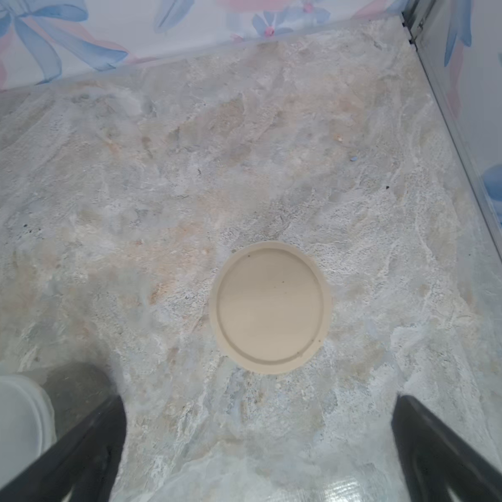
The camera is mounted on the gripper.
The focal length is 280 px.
The real width of the tan round lid at x=270, y=293 is roughly eight centimetres.
As far as I can tell, the tan round lid at x=270, y=293 is nineteen centimetres from the camera.
